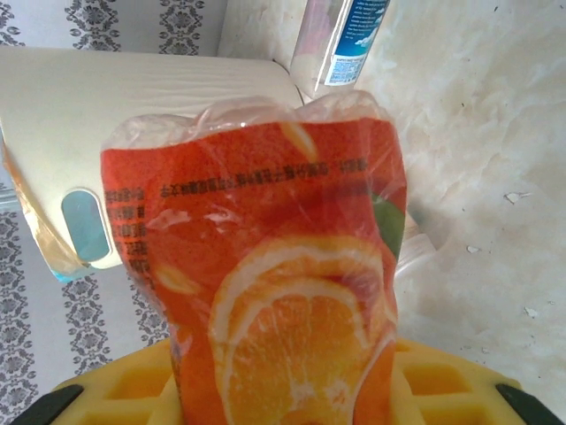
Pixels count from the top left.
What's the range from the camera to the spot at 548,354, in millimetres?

That's 226mm.

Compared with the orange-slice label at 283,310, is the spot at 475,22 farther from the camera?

Yes

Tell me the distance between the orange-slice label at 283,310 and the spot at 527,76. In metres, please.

About 0.228m.

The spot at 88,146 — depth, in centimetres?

30.7cm.

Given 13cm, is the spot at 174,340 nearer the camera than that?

Yes

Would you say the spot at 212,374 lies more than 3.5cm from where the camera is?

Yes

